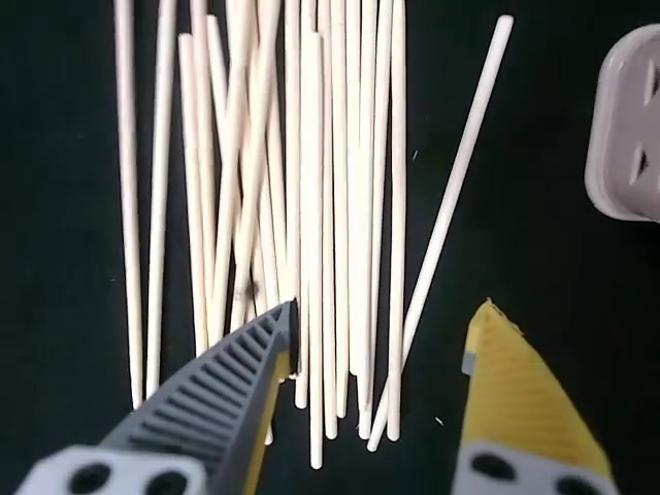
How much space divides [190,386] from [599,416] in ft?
0.66

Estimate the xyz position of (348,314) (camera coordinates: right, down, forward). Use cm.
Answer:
(1.3, 3.3, 21.1)

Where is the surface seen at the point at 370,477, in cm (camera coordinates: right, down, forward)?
(2.6, 11.7, 23.3)

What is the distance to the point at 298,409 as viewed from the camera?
0.23 metres

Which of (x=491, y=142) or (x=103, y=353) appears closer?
(x=491, y=142)

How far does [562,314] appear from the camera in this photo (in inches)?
8.01

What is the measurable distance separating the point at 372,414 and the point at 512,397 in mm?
140

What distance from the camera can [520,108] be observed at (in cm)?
18.3

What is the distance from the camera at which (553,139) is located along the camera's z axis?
185 mm

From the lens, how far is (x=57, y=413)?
0.778 feet

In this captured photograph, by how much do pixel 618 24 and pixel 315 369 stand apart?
0.605 feet

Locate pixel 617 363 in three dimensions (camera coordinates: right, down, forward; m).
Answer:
(0.132, 0.054, 0.208)

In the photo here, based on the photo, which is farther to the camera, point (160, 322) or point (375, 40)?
point (160, 322)

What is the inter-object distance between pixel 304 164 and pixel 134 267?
9.1cm

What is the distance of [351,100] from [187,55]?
0.221 feet

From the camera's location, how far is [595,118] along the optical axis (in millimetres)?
180

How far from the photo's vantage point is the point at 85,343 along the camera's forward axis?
226mm

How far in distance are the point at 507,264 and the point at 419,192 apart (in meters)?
0.05

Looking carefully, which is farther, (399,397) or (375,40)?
(399,397)

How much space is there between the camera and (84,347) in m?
0.23

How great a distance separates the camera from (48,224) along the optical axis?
0.695 ft
